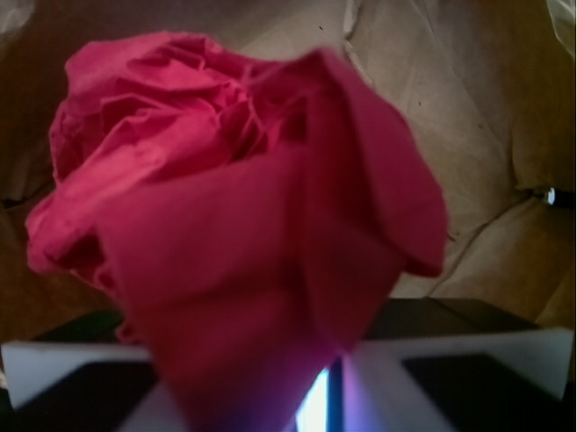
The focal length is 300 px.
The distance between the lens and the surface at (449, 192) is 15.6 cm.
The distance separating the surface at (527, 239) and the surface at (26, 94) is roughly 24.9 cm.
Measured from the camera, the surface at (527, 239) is 14.7 cm away.
